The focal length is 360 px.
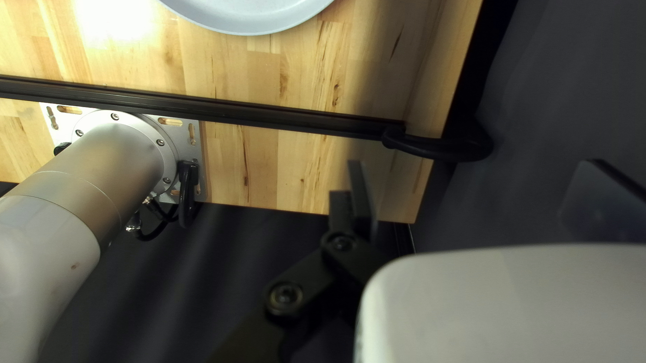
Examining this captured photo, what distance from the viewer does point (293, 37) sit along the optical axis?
36.4 centimetres

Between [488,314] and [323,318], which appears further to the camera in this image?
[323,318]

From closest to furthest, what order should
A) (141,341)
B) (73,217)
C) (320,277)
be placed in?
(320,277) → (73,217) → (141,341)

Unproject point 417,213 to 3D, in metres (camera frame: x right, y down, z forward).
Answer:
(0.135, 0.047, 0.493)

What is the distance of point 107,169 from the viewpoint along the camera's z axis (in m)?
0.35

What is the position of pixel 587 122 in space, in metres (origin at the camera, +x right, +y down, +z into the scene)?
(0.242, -0.052, 0.321)

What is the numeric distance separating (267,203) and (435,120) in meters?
0.24

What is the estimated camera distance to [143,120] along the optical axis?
16.45 inches

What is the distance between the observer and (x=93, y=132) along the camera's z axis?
1.277ft

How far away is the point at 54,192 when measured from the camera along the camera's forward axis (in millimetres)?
307

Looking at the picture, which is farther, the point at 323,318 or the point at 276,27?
the point at 276,27

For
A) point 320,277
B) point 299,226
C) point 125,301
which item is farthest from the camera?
point 299,226

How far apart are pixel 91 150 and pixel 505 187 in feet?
1.51

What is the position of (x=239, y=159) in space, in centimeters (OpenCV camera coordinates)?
(-10.1, -2.6, 45.0)

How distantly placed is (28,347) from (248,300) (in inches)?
13.35

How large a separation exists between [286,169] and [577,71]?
1.057 ft

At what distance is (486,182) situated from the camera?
1.557 feet

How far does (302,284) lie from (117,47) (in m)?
0.39

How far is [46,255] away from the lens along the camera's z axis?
10.83 inches

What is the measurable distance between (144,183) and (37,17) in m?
0.20

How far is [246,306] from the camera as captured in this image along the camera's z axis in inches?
21.89

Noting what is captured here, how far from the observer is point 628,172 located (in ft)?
0.91

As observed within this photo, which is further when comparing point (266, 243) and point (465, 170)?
point (266, 243)
